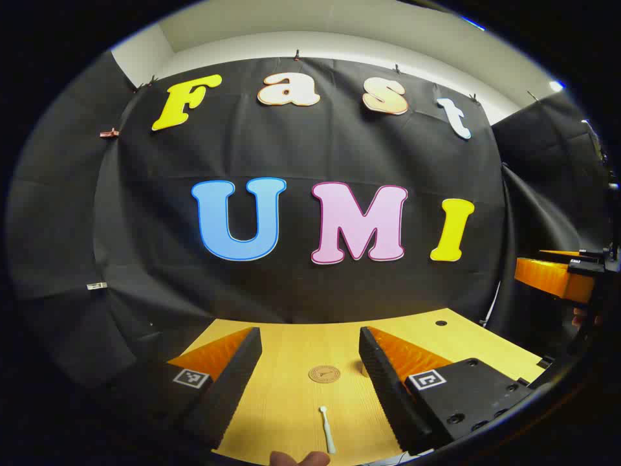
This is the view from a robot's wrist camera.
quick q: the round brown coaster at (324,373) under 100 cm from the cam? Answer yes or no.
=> Yes
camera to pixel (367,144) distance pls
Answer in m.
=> Around 0.678 m.
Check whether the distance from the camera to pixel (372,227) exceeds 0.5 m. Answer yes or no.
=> Yes
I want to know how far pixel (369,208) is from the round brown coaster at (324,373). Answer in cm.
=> About 63.9 cm, straight-line.
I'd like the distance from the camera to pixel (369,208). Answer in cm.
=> Looks like 70.8 cm.
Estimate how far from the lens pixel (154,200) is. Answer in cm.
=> About 64.1 cm.
